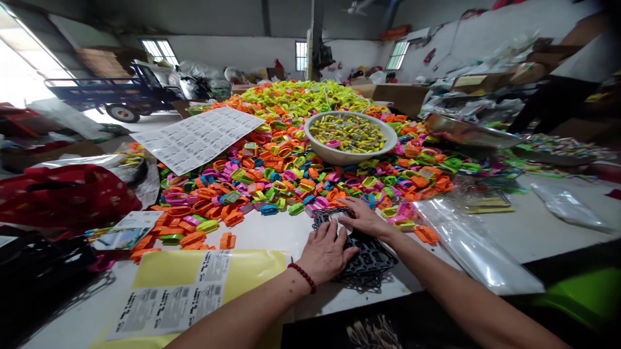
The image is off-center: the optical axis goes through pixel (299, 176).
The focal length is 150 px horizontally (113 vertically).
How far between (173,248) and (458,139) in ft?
3.461

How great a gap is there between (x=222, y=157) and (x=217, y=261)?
450 millimetres

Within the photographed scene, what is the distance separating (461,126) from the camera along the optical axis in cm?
55.0

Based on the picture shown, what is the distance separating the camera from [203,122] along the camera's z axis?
65.3 centimetres

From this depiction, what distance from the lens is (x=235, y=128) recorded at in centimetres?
60.7

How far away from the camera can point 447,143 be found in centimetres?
63.7

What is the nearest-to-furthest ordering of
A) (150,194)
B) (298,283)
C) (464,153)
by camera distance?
(298,283) < (150,194) < (464,153)

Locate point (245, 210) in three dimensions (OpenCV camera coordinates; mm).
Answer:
(-181, 152, 510)

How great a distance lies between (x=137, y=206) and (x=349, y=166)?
785mm

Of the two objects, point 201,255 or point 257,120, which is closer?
point 201,255

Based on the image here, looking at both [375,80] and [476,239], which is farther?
[375,80]

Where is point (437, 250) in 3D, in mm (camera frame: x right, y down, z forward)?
(359, 258, 400)

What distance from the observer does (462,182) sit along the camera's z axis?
48.8 centimetres

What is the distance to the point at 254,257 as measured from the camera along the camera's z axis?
352mm

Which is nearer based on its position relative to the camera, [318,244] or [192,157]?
[318,244]

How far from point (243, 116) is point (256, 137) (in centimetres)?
12.5

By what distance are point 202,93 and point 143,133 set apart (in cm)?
477.5

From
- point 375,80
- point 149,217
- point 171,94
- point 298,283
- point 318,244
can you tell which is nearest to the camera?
point 298,283

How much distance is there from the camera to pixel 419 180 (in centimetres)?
53.2

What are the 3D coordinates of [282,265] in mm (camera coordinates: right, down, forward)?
(-40, 266, 342)

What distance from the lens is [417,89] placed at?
4.009 ft

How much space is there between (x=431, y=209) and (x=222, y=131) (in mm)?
809

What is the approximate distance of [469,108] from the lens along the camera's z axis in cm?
239.9
